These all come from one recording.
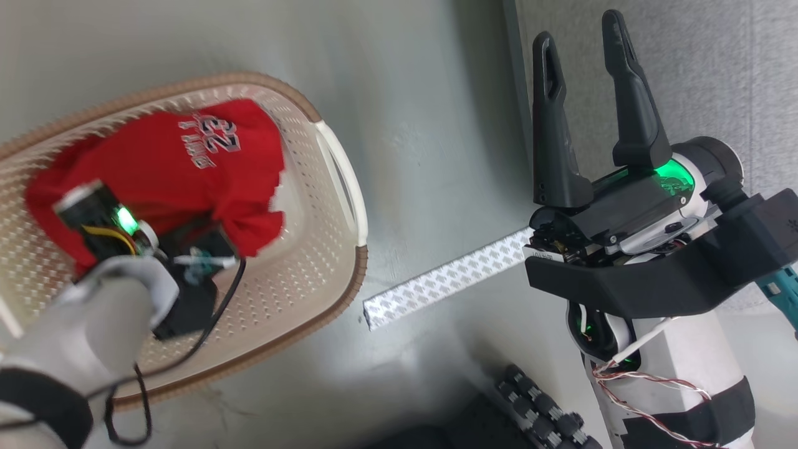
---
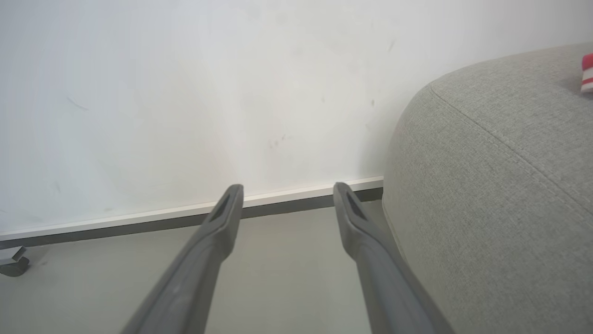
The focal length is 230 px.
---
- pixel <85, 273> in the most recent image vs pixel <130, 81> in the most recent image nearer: Pixel <130, 81> in the most recent image.
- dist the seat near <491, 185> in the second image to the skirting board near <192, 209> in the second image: 58cm.
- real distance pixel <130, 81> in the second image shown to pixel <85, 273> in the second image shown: 51cm.
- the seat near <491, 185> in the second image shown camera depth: 16cm.
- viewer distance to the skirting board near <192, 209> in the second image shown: 57cm.
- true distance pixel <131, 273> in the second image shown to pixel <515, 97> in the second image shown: 74cm.
